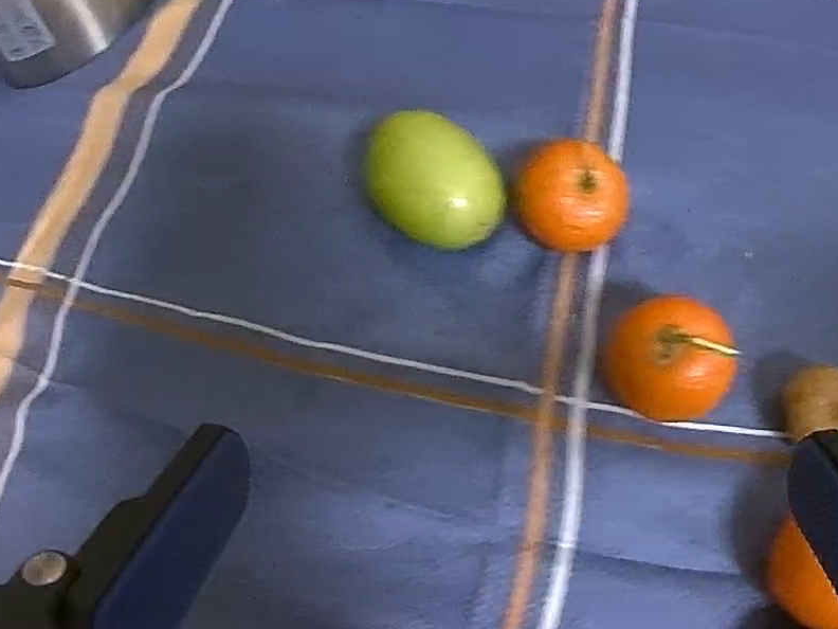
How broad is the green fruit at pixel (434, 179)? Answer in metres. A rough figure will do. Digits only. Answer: 0.05
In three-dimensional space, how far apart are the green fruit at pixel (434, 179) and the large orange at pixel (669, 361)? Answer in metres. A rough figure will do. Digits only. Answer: 0.09
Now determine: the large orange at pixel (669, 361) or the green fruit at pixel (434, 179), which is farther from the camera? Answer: green fruit
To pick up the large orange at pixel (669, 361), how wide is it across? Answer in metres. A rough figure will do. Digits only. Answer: 0.04
